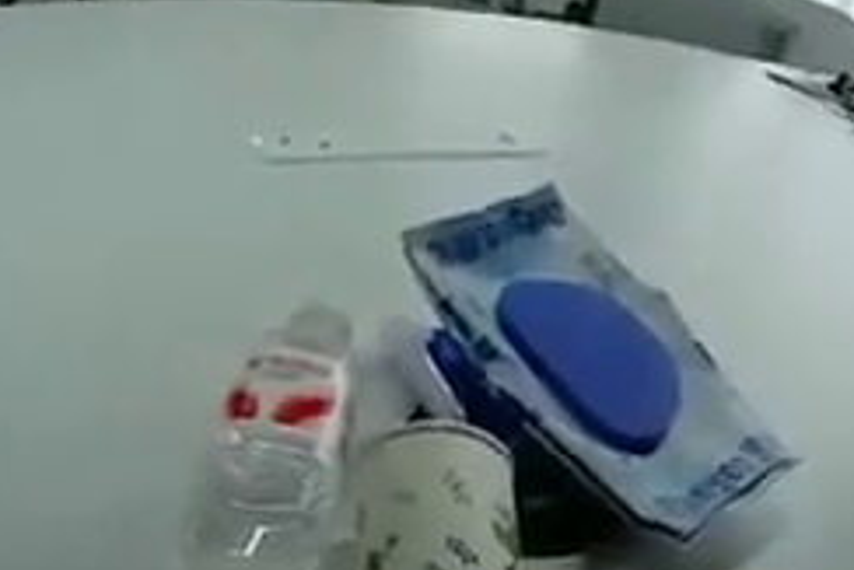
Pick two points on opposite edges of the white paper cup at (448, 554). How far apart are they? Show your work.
True size ≈ 5.3 cm
Opposite edges: (357, 560), (514, 551)
Size in the image = √((514 − 357)² + (560 − 551)²) = 157 px
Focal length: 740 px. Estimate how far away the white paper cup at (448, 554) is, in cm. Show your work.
Distance = focal length × true size / size in the image = 740 × 5.3 / 157 = 25.0 cm
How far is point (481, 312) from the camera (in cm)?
36.6
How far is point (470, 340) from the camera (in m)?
0.348
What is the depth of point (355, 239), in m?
0.492
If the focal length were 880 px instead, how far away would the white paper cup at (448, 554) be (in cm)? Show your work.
Distance = focal length × true size / size in the image = 880 × 5.3 / 157 = 29.7 cm
